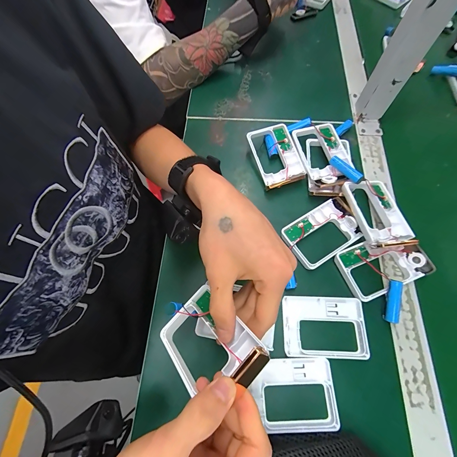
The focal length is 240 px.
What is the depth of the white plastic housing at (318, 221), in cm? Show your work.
Edge pixels: (294, 254), (352, 215)
Real span ≈ 9.8 cm
Span in the image = √((352 − 294)² + (254 − 215)²) = 70 px
Distance from the camera = focal length × real span / span in the image = 240 × 9.8 / 70 = 33.6 cm
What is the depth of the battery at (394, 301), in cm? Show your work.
Edge pixels: (395, 280), (391, 323)
Real span ≈ 5.2 cm
Span in the image = √((395 − 391)² + (323 − 280)²) = 43 px
Distance from the camera = focal length × real span / span in the image = 240 × 5.2 / 43 = 29.0 cm
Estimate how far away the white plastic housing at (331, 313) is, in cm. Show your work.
Edge pixels: (283, 328), (365, 328)
Real span ≈ 10.0 cm
Span in the image = 365 − 283 = 82 px
Distance from the camera = focal length × real span / span in the image = 240 × 10.0 / 82 = 29.3 cm
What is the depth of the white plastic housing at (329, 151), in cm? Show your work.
Edge pixels: (308, 126), (332, 183)
Real span ≈ 9.7 cm
Span in the image = √((332 − 308)² + (183 − 126)²) = 62 px
Distance from the camera = focal length × real span / span in the image = 240 × 9.7 / 62 = 37.5 cm
